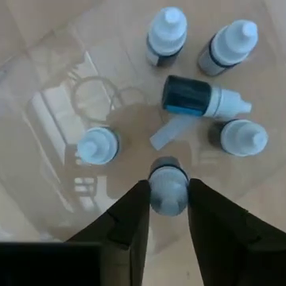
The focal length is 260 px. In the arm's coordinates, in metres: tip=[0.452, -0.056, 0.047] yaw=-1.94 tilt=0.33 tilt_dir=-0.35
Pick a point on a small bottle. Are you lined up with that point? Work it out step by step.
Small bottle: pixel (168, 191)
Going straight down, the gripper lands at: (170, 191)
Offset right in the picture ≈ -0.002 m
Offset up in the picture ≈ 0.003 m
Picture right, in the arm's axes = (cos(yaw), sin(yaw)) = (cos(-1.94), sin(-1.94)) = (-0.361, -0.933)
Picture up, in the arm's axes = (-sin(yaw), cos(yaw)) = (0.933, -0.361)
Move = offset right × picture right + offset up × picture up = -0.002 × (-0.361, -0.933) + 0.003 × (0.933, -0.361) = (0.004, 0.001) m
Target = tip + move = (0.452, -0.056) + (0.004, 0.001) = (0.456, -0.055) m
Length of the move = √(0.004² + 0.001²) = 0.004 m
Lined up (within 0.02 m)? 0.004 < 0.02, so yes
